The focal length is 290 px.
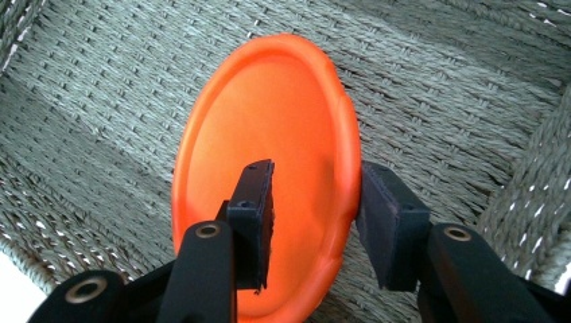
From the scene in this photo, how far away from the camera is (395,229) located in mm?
71

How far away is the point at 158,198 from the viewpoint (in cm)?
21.0

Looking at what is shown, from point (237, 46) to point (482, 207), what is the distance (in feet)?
0.618

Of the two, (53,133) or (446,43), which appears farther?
(53,133)

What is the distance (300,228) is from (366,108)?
101mm

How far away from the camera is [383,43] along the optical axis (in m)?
0.187

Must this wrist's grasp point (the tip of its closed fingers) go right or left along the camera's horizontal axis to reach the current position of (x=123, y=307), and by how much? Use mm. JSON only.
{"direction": "left", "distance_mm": 40}

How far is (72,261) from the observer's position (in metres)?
0.170

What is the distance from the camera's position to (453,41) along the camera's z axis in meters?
0.178

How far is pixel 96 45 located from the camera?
0.785ft

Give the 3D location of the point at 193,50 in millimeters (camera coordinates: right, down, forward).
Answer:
(-69, -83, 219)

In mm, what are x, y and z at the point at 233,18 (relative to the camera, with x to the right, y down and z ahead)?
(-38, -105, 214)

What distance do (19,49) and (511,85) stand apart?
1.234 feet

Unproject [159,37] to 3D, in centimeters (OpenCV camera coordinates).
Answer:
(-9.8, -9.7, 22.7)

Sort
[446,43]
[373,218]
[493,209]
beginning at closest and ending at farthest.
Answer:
[373,218], [493,209], [446,43]

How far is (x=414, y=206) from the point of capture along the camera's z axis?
0.233 feet

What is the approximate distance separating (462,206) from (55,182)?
0.291 m

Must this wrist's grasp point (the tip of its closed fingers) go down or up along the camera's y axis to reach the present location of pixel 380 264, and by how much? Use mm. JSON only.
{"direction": "down", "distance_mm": 21}

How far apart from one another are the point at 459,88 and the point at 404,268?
14.5cm

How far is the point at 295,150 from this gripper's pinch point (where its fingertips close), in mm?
28

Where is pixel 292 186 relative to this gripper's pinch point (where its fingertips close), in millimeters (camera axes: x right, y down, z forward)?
(-5, 5, 22)

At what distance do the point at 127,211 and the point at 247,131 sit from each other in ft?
0.388

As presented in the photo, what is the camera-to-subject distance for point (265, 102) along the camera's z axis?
0.161 m

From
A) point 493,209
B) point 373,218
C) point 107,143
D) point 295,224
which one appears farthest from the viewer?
point 107,143

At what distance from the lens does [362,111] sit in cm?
18.6

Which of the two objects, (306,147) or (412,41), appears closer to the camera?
(306,147)

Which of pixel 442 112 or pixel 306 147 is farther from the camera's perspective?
pixel 442 112
